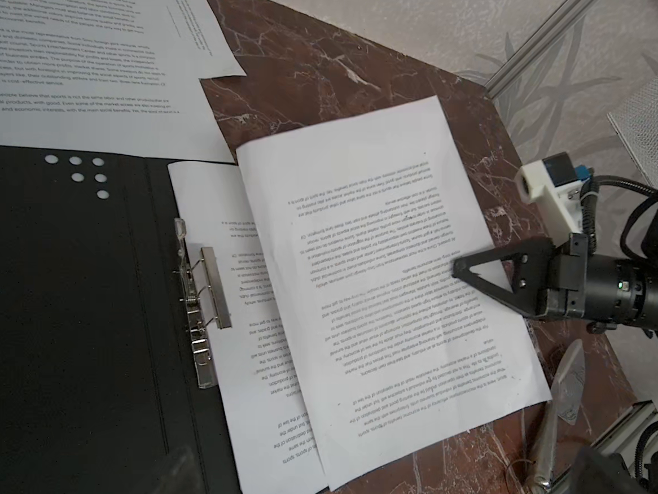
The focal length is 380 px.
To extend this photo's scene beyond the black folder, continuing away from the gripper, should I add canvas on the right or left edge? Left
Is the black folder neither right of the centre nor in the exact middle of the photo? Yes
